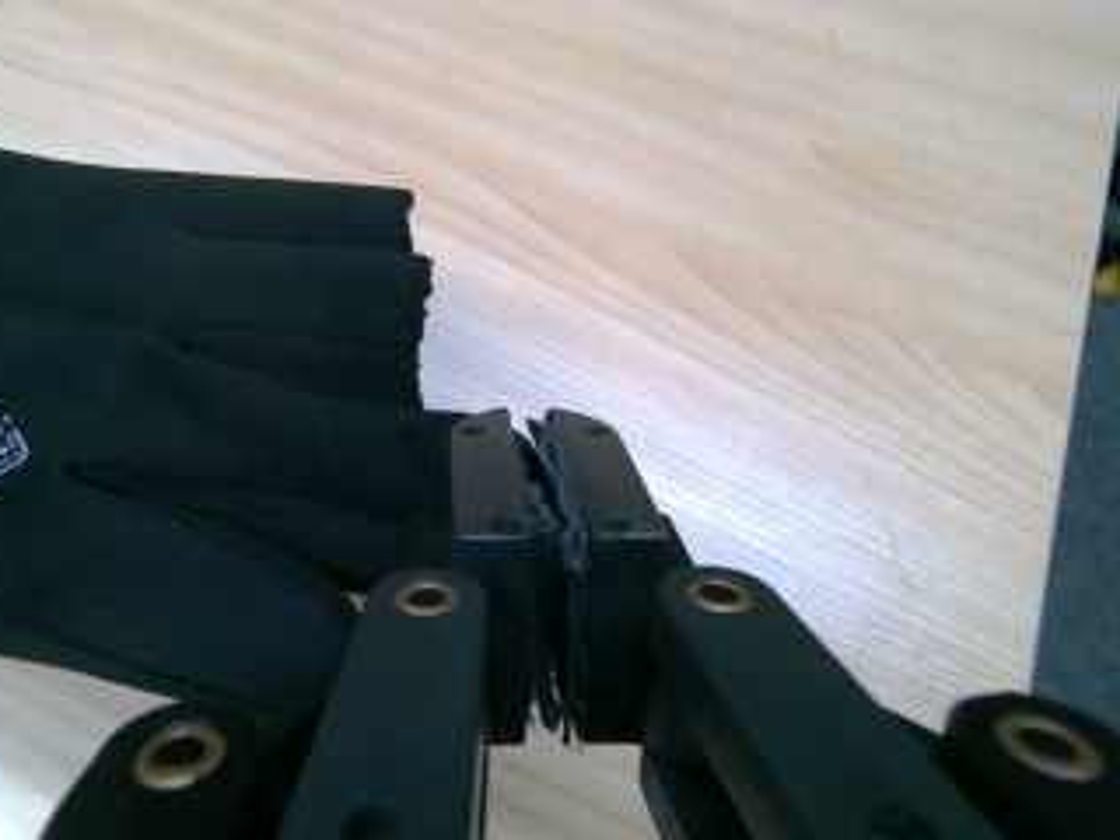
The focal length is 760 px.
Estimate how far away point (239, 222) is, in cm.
19.4
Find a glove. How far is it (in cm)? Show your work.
Position in the image: (15, 477)
Edge pixels: (29, 657), (111, 324)
Apparent span = sqrt((111 - 29)^2 + (657 - 324)^2) = 343 px
Physical span ≈ 7.6 cm
Depth = focal length * physical span / apparent span = 760 * 7.6 / 343 = 16.8 cm
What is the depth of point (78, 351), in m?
0.179
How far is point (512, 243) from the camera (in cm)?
21.1
